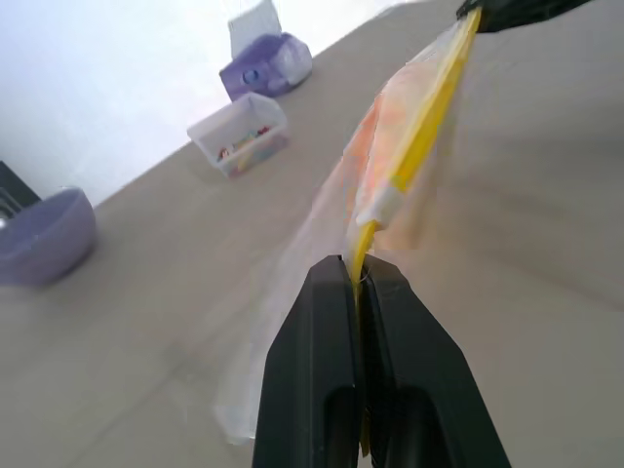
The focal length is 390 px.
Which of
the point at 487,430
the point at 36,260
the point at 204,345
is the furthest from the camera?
the point at 36,260

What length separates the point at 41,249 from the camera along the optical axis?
415 millimetres

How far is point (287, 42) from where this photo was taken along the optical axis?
61.6cm

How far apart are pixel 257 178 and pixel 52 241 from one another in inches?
9.21

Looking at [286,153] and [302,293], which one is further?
[286,153]

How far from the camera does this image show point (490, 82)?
0.37m

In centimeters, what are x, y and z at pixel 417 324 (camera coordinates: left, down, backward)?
(-1.9, 1.5, -6.8)

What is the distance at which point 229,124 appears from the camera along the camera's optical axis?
538mm

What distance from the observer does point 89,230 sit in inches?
17.96

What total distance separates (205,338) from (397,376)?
240 millimetres

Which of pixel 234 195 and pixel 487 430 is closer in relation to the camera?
pixel 487 430

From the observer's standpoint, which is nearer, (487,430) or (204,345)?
(487,430)

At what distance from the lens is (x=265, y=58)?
2.019ft

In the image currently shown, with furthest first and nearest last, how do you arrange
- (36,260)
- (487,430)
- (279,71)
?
1. (279,71)
2. (36,260)
3. (487,430)

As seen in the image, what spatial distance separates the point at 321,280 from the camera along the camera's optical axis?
78 millimetres

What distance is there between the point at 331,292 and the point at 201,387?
0.20 meters

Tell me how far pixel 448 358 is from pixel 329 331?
20mm

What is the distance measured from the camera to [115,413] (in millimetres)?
253

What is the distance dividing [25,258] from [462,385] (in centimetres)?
48.1

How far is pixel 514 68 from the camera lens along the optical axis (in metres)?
0.37

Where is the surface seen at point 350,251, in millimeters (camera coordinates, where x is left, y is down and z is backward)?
(-8, 3, -85)

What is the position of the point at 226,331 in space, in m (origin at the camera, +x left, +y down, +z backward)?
(0.060, 0.067, -0.273)

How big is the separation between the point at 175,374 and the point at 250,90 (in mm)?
509
